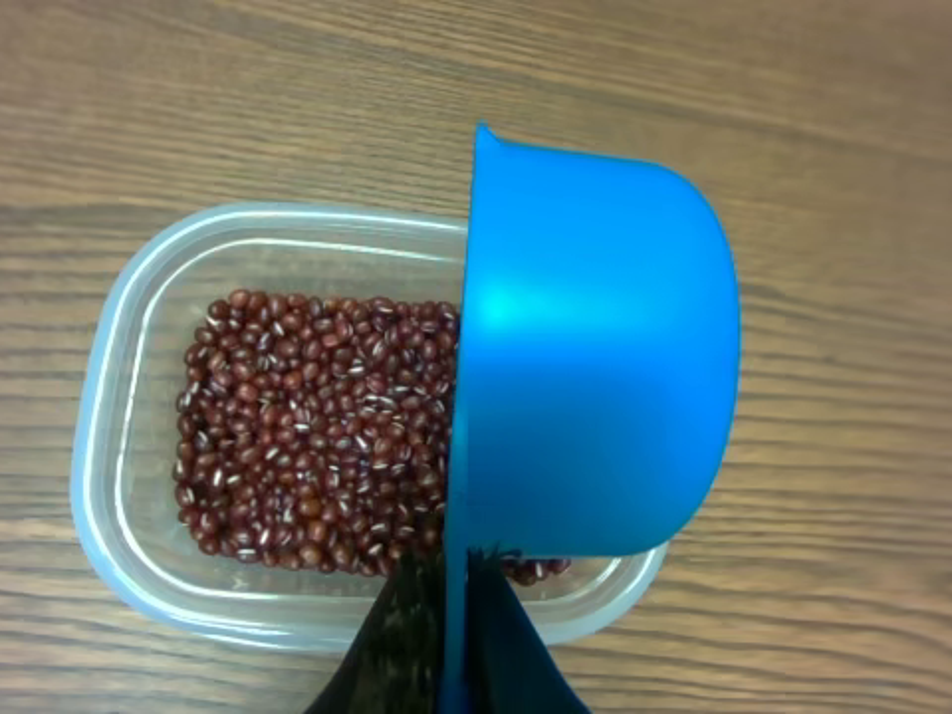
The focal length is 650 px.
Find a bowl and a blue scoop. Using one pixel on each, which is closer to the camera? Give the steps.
Bowl: at (272, 246), depth ≈ 18.4 cm
Blue scoop: at (601, 318), depth ≈ 9.6 cm
Depths: 9.6 < 18.4
Answer: blue scoop
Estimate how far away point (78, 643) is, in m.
0.210
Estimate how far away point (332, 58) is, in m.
0.274
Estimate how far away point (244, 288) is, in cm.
19.7
